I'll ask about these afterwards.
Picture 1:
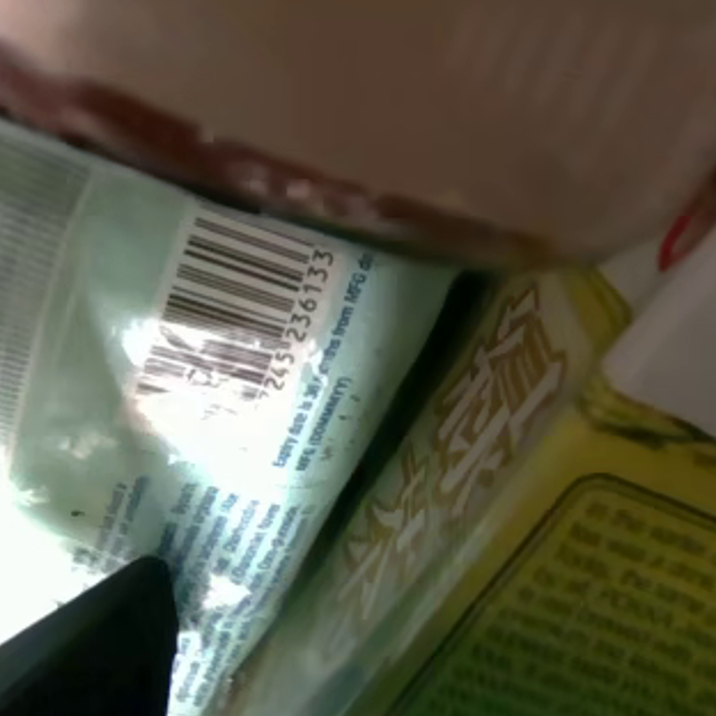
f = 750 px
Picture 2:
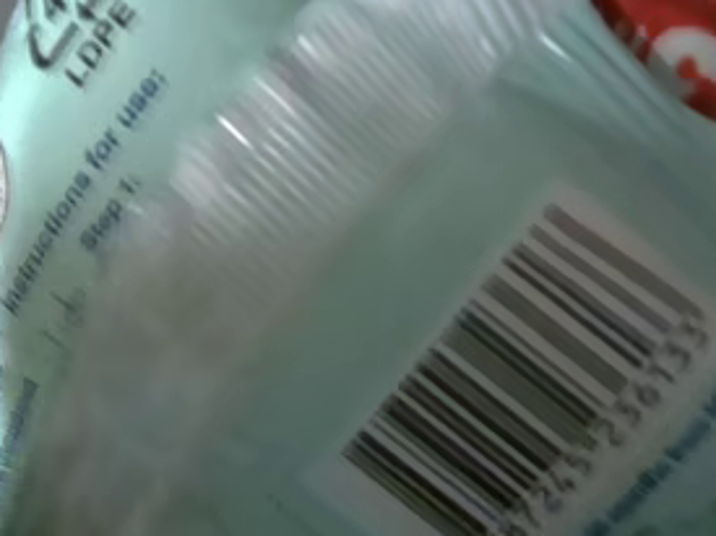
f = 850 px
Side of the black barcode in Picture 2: right.
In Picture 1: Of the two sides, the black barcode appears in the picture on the left.
